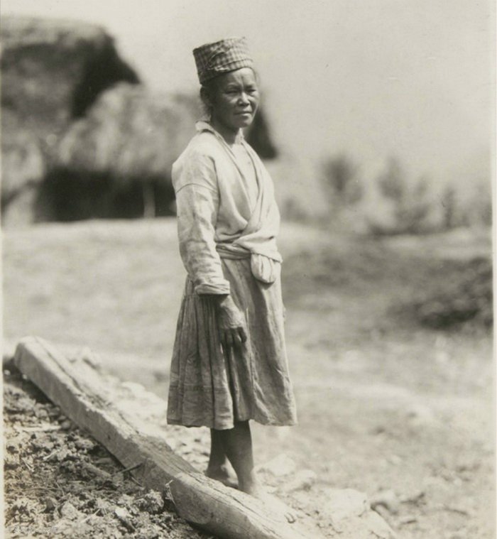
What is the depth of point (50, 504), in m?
3.52
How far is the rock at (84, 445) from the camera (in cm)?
419.1
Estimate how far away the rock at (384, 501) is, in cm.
534.8
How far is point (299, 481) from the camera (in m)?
4.48
